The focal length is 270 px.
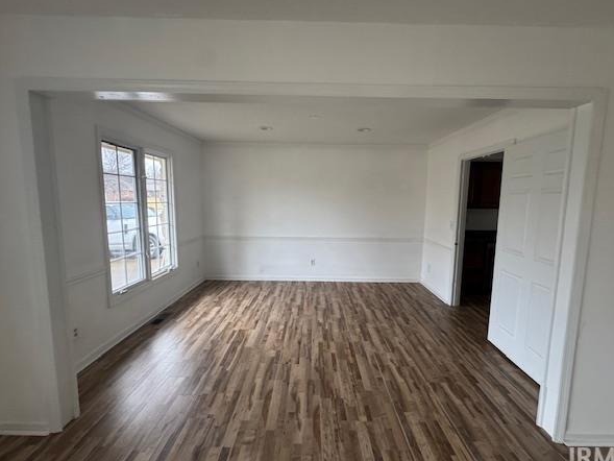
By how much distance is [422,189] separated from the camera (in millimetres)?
4819

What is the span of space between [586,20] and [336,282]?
14.1 feet

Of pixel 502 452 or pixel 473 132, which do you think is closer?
pixel 502 452

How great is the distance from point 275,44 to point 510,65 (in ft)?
4.40

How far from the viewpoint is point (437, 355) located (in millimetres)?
2701

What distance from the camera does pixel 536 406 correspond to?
6.65ft

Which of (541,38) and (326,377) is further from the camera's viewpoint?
(326,377)

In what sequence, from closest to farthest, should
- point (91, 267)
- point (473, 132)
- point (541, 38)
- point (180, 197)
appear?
point (541, 38) → point (91, 267) → point (473, 132) → point (180, 197)

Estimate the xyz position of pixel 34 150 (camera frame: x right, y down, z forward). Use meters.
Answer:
(-1.61, -0.47, 1.66)

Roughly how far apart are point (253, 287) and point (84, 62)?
3741mm

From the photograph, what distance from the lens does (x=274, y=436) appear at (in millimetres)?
1787

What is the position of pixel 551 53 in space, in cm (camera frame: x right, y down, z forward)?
(139, -100, 149)

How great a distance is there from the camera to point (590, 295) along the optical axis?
1605mm

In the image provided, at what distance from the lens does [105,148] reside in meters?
2.84

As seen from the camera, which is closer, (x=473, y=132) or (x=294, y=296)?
(x=473, y=132)

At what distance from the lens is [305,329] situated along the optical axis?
324 centimetres

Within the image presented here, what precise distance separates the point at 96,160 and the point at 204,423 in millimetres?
2480

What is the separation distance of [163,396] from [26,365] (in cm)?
87

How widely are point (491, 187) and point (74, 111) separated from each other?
17.1 feet

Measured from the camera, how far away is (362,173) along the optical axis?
189 inches

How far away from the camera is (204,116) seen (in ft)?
10.7

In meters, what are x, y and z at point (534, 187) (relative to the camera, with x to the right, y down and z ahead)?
(2.05, -0.39, 2.37)

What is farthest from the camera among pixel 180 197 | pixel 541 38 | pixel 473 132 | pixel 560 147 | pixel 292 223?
pixel 292 223
